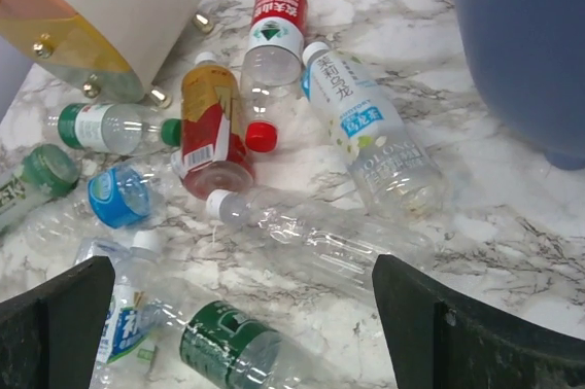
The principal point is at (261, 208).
Please determine the vector pointing from the gripper's fingertips to the white-capped bottle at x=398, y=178, with components in m along the camera axes (x right, y down, z forward).
(0.109, -0.040, 0.184)
Tell me the x, y and z of the green label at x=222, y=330 as seen from the camera, in m, with x right, y down, z forward.
(-0.030, 0.096, 0.348)
